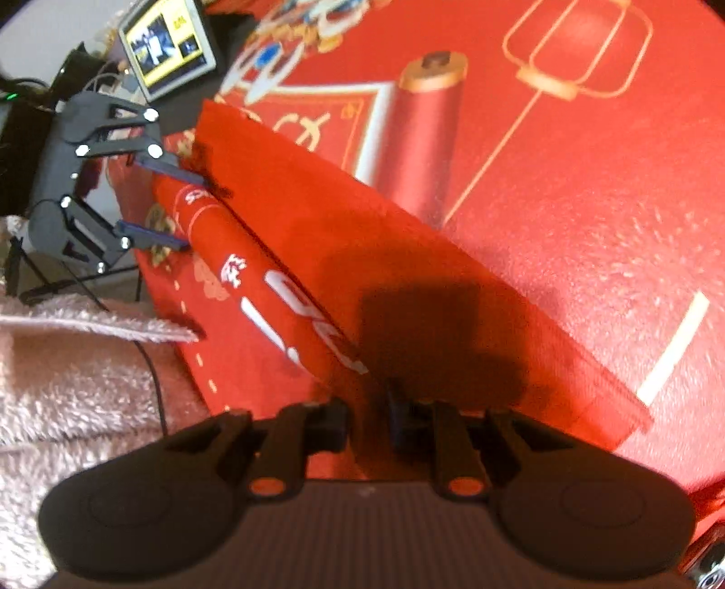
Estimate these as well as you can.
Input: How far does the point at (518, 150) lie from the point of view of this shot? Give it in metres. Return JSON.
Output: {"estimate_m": 0.145}
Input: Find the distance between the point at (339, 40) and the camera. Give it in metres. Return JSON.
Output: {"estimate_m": 0.219}
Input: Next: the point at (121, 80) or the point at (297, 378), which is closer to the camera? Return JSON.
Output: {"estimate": "point at (297, 378)"}
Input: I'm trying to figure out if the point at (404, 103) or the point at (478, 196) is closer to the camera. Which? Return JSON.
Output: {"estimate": "point at (478, 196)"}
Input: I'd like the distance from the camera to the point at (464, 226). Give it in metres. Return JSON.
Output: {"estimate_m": 0.156}
